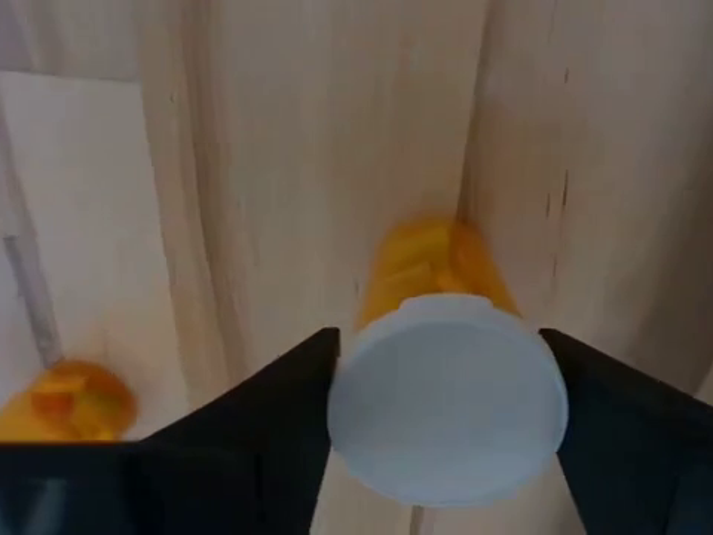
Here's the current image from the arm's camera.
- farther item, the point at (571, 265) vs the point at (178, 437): point at (571, 265)
